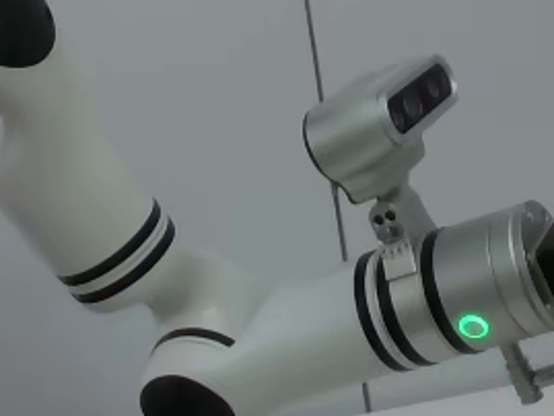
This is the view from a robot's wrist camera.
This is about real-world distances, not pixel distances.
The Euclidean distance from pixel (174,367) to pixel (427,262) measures 5.4 inches.
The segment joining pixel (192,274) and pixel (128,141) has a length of 12.1 inches.
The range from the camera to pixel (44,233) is 22.8 inches.
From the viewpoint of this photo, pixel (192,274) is 24.5 inches away.
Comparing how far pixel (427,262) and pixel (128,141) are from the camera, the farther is pixel (128,141).
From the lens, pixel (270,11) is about 36.0 inches away.
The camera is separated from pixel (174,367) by 24.3 inches.
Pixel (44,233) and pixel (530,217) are 8.8 inches apart.
